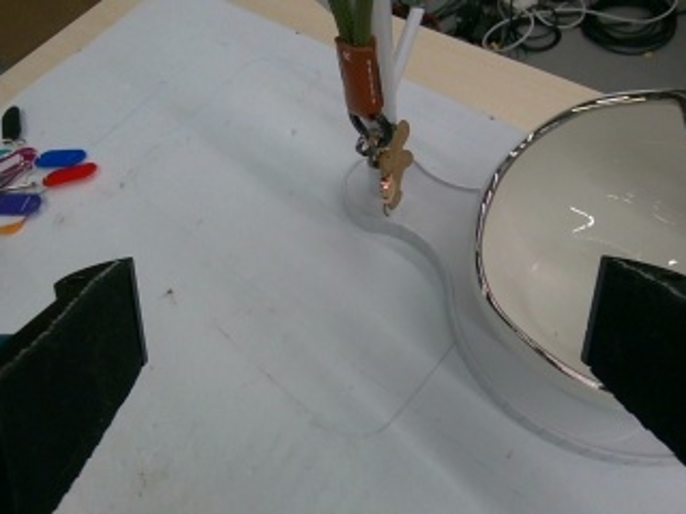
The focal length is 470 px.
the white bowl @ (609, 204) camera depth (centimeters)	24.7
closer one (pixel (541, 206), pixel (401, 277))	pixel (541, 206)
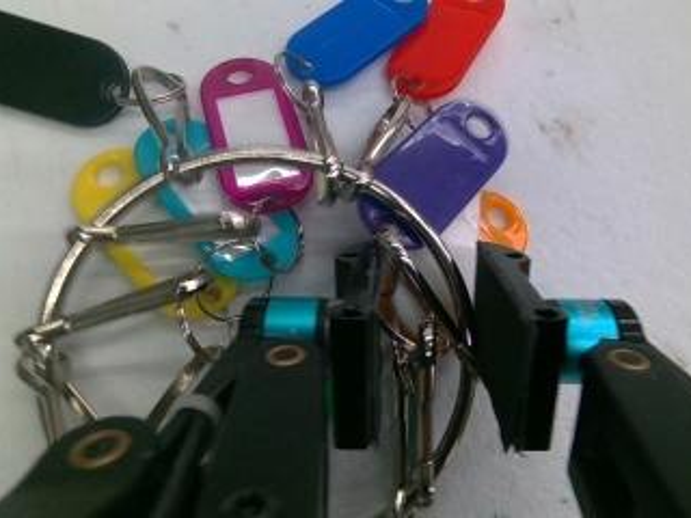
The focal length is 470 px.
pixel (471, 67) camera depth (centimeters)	13.7
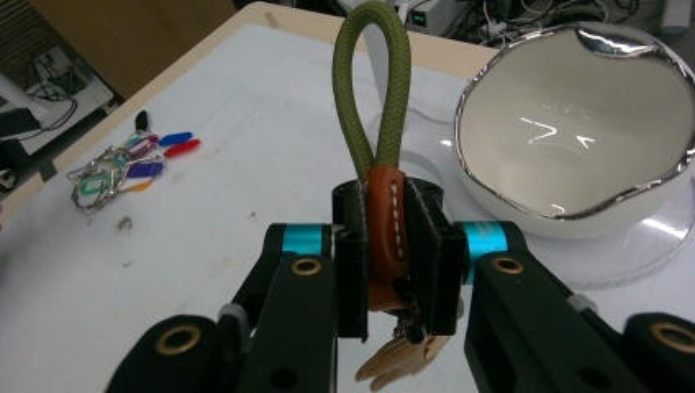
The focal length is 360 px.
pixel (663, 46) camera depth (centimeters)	18.4
